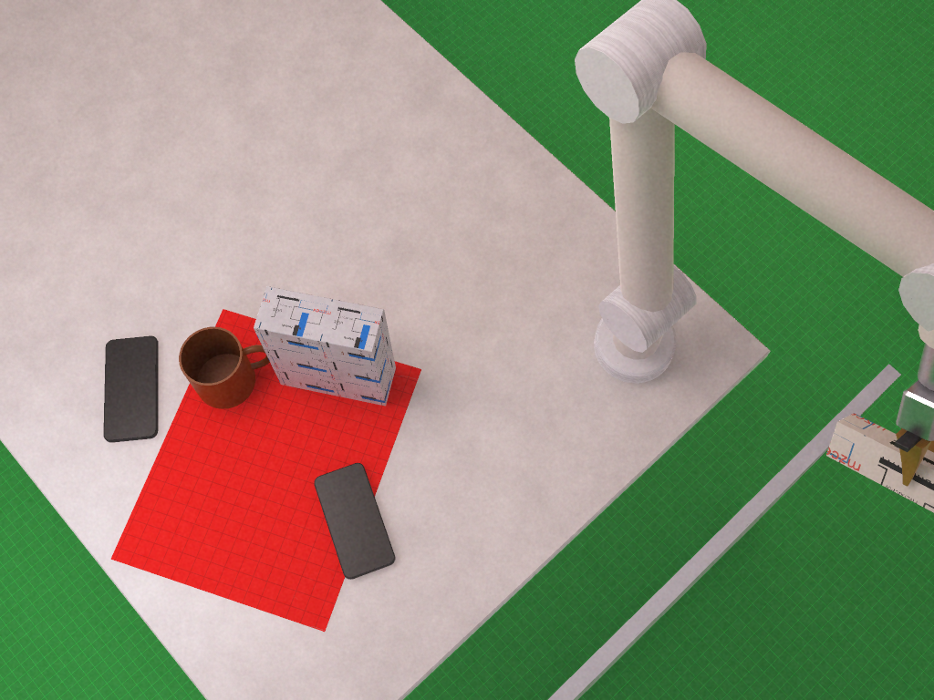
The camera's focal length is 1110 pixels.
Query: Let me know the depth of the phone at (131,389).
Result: roughly 1.61m
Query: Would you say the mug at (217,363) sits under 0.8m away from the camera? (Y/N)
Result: N
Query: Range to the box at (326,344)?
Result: roughly 1.42m
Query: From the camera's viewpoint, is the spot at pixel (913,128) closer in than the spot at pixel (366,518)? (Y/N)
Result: N
